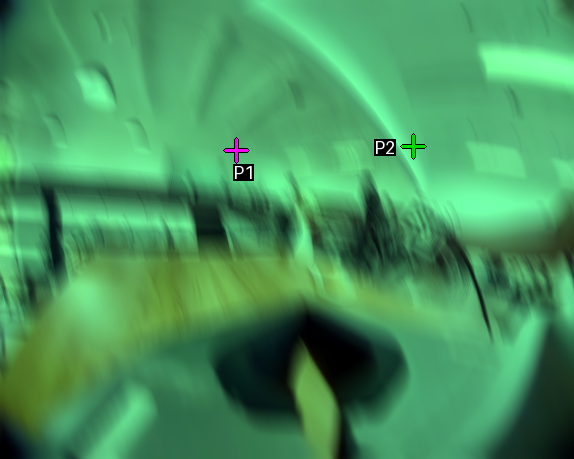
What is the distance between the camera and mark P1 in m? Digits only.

5.64

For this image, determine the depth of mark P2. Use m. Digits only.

2.30

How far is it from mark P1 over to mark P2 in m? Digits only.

5.68

